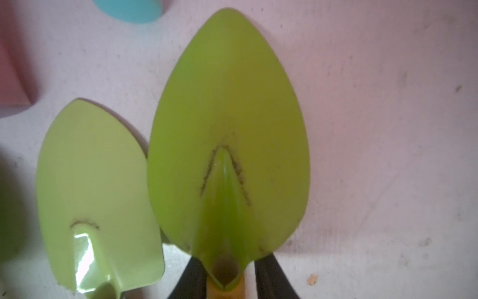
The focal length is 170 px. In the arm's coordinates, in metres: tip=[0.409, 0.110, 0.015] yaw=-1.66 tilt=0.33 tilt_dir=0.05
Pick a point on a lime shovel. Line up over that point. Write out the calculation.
Lime shovel: pixel (102, 233)
Spot straight below the gripper: (231, 244)
Offset right in the picture ≈ -0.071 m
Offset up in the picture ≈ 0.009 m
Picture right, in the arm's axes = (cos(yaw), sin(yaw)) = (cos(-1.66), sin(-1.66)) = (-0.089, -0.996)
Picture up, in the arm's axes = (-sin(yaw), cos(yaw)) = (0.996, -0.089)
Move = offset right × picture right + offset up × picture up = -0.071 × (-0.089, -0.996) + 0.009 × (0.996, -0.089) = (0.015, 0.070) m
Goal = tip + move = (0.409, 0.110) + (0.015, 0.070) = (0.424, 0.180) m
Length of the move = √(0.015² + 0.070²) = 0.072 m
Lined up already (within 0.02 m)? 0.072 ≥ 0.02, so no
